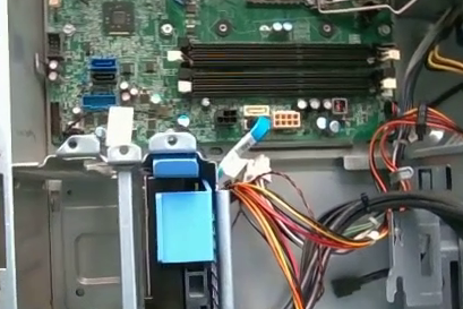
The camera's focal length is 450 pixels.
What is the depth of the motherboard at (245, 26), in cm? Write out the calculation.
True span: about 24.1 cm
Edge pixels: (48, 26), (392, 26)
Span in pixels = 392 - 48 = 344 px
Distance from the camera = focal length * true span / span in pixels = 450 * 24.1 / 344 = 31.5 cm
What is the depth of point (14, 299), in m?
0.150
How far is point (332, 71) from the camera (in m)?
0.314
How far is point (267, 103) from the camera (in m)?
0.312
